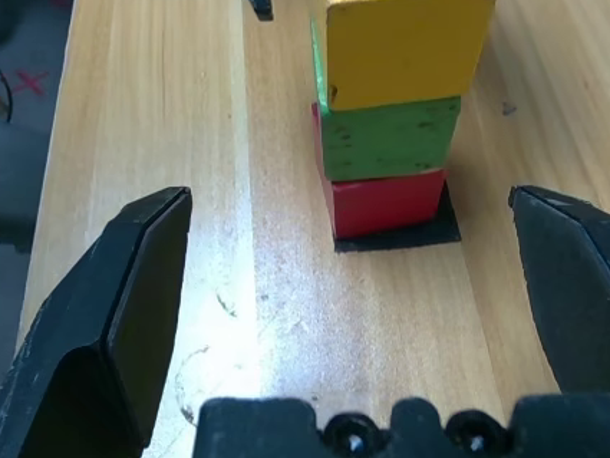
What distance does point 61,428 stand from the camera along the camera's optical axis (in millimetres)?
74

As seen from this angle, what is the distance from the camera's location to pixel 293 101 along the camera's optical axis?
24.7 centimetres

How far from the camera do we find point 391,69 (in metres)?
0.137

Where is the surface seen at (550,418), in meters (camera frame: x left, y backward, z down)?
(-0.027, -0.064, 0.021)

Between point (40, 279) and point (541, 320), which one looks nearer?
point (541, 320)

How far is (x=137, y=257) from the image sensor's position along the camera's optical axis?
3.65 inches

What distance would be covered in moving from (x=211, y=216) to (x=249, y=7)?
4.63 inches

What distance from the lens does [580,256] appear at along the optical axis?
0.097m

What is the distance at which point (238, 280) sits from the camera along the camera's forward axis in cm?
21.1

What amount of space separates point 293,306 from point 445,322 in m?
0.053

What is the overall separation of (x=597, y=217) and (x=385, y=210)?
10.1 cm

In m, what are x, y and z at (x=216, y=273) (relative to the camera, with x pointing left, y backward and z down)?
(0.033, -0.213, 0.016)

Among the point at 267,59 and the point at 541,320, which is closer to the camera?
the point at 541,320

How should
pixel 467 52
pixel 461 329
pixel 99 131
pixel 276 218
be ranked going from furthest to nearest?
pixel 99 131 > pixel 276 218 > pixel 461 329 > pixel 467 52

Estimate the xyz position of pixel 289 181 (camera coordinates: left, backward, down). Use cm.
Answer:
(0.6, -22.9, -1.9)

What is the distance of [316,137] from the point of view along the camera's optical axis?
0.237 meters

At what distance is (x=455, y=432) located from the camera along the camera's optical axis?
6.5 centimetres

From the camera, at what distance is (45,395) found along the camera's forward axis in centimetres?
7.1

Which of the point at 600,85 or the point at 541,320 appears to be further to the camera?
the point at 600,85

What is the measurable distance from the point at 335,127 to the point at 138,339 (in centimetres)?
8.5

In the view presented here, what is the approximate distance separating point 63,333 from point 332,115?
93 millimetres

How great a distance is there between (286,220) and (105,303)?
140 mm

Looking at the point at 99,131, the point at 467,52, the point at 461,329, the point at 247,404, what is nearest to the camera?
the point at 247,404
